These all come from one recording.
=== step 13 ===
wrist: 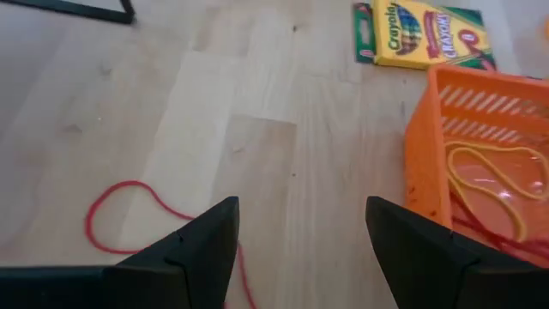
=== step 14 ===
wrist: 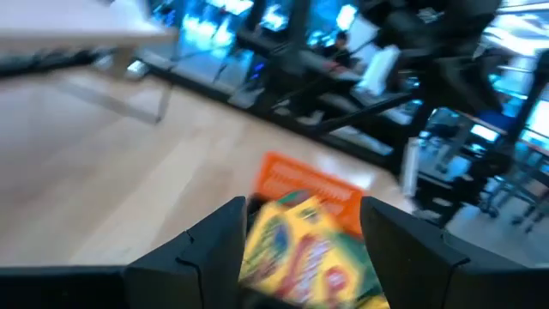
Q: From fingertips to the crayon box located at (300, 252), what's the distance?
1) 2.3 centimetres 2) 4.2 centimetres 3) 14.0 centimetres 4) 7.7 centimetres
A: 3) 14.0 centimetres
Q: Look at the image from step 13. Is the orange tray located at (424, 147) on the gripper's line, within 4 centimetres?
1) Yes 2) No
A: 2) No
